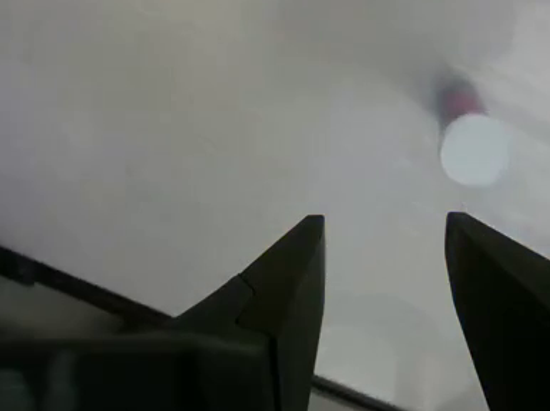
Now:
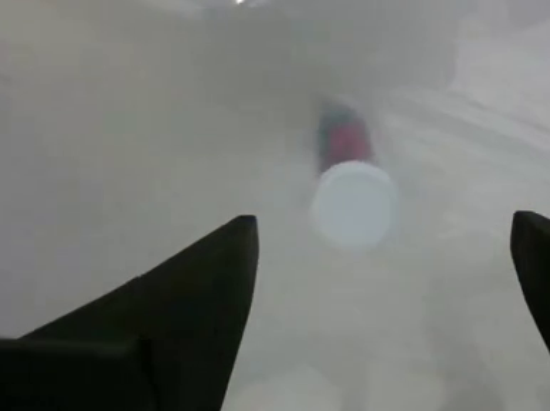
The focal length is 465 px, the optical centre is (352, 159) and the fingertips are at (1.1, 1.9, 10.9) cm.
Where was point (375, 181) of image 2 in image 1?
[497, 134]
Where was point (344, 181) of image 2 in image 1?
[471, 130]
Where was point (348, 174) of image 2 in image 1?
[475, 125]
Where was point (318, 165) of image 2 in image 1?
[439, 121]
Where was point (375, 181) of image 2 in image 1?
[497, 134]
